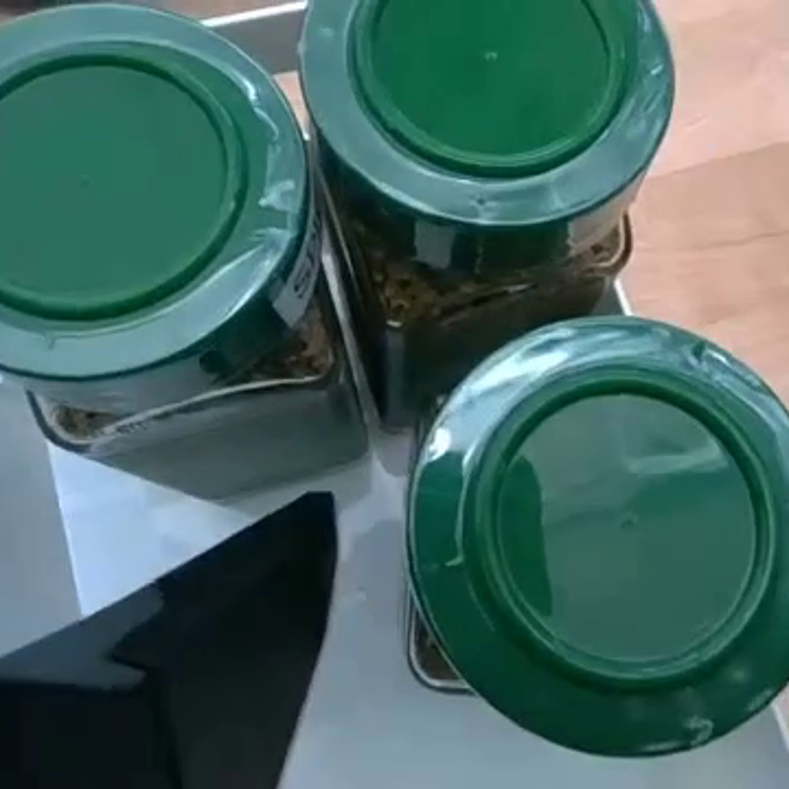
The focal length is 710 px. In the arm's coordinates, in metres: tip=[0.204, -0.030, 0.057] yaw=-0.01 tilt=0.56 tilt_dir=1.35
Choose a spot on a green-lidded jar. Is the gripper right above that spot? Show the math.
Green-lidded jar: pixel (621, 516)
Where the gripper would land: (533, 525)
Offset right in the picture ≈ 0.001 m
Offset up in the picture ≈ 0.000 m
Picture right, in the arm's axes = (cos(yaw), sin(yaw)) = (cos(-0.01), sin(-0.01)) = (1.000, -0.010)
Picture up, in the arm's axes = (-sin(yaw), cos(yaw)) = (0.010, 1.000)
Move = offset right · picture right + offset up · picture up = 0.001 · (1.000, -0.010) + 0.000 · (0.010, 1.000) = (0.001, 0.000) m
Goal = tip + move = (0.204, -0.030) + (0.001, 0.000) = (0.205, -0.030) m
Length of the move = √(0.001² + 0.000²) = 0.001 m
Lined up (within 0.02 m)? 0.001 < 0.02, so yes
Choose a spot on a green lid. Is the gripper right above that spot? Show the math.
Green lid: pixel (95, 209)
Where the gripper would land: (533, 525)
Offset right in the picture ≈ -0.054 m
Offset up in the picture ≈ 0.032 m
Picture right, in the arm's axes = (cos(yaw), sin(yaw)) = (cos(-0.01), sin(-0.01)) = (1.000, -0.010)
Picture up, in the arm's axes = (-sin(yaw), cos(yaw)) = (0.010, 1.000)
Move = offset right · picture right + offset up · picture up = -0.054 · (1.000, -0.010) + 0.032 · (0.010, 1.000) = (-0.054, 0.033) m
Goal = tip + move = (0.204, -0.030) + (-0.054, 0.033) = (0.150, 0.003) m
Length of the move = √((-0.054)² + 0.033²) = 0.063 m
Lined up (within 0.02 m)? 0.063 ≥ 0.02, so no
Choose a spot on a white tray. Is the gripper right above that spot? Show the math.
White tray: pixel (60, 524)
Where the gripper would land: (533, 525)
Offset right in the picture ≈ -0.100 m
Offset up in the picture ≈ 0.002 m
Picture right, in the arm's axes = (cos(yaw), sin(yaw)) = (cos(-0.01), sin(-0.01)) = (1.000, -0.010)
Picture up, in the arm's axes = (-sin(yaw), cos(yaw)) = (0.010, 1.000)
Move = offset right · picture right + offset up · picture up = -0.100 · (1.000, -0.010) + 0.002 · (0.010, 1.000) = (-0.100, 0.003) m
Goal = tip + move = (0.204, -0.030) + (-0.100, 0.003) = (0.104, -0.027) m
Length of the move = √((-0.100)² + 0.003²) = 0.100 m
Lined up (within 0.02 m)? 0.100 ≥ 0.02, so no
